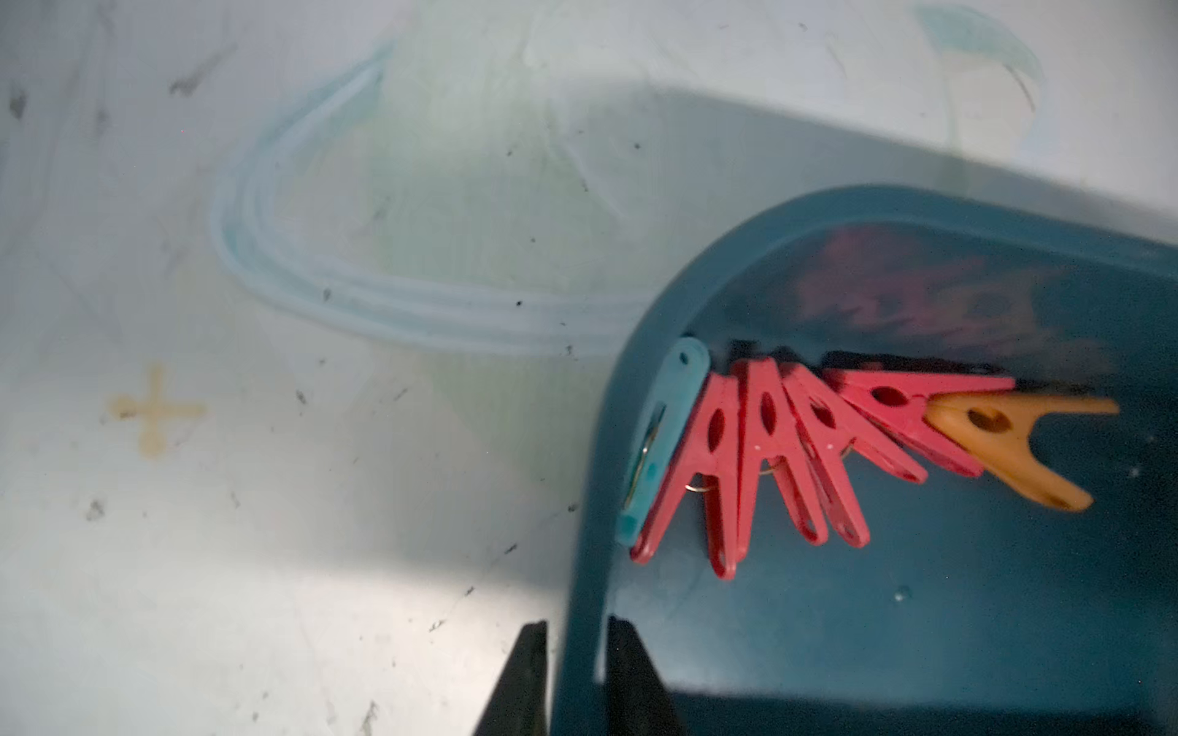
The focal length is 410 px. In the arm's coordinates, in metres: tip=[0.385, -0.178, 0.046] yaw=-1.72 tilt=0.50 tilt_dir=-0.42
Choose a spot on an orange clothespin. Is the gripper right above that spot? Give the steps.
Orange clothespin: pixel (988, 422)
Spot straight below the gripper: (577, 623)
Gap right in the picture ≈ 0.131 m
Gap up in the picture ≈ 0.041 m
Picture right, in the arm's axes = (cos(yaw), sin(yaw)) = (cos(-1.72), sin(-1.72)) = (-0.149, -0.989)
Picture up, in the arm's axes = (-sin(yaw), cos(yaw)) = (0.989, -0.149)
Move = gap right × picture right + gap up × picture up = 0.131 × (-0.149, -0.989) + 0.041 × (0.989, -0.149) = (0.021, -0.136) m
New position = tip + move = (0.385, -0.178) + (0.021, -0.136) = (0.406, -0.314) m
Distance to move = √(0.021² + (-0.136)²) = 0.138 m
Lined up (within 0.02 m)? 0.138 ≥ 0.02, so no
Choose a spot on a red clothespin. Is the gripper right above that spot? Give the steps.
Red clothespin: pixel (705, 453)
Spot straight below the gripper: (577, 623)
Gap right in the picture ≈ 0.039 m
Gap up in the picture ≈ 0.033 m
Picture right, in the arm's axes = (cos(yaw), sin(yaw)) = (cos(-1.72), sin(-1.72)) = (-0.149, -0.989)
Picture up, in the arm's axes = (-sin(yaw), cos(yaw)) = (0.989, -0.149)
Move = gap right × picture right + gap up × picture up = 0.039 × (-0.149, -0.989) + 0.033 × (0.989, -0.149) = (0.027, -0.043) m
New position = tip + move = (0.385, -0.178) + (0.027, -0.043) = (0.412, -0.221) m
Distance to move = √(0.027² + (-0.043)²) = 0.051 m
Lined up (within 0.02 m)? 0.051 ≥ 0.02, so no
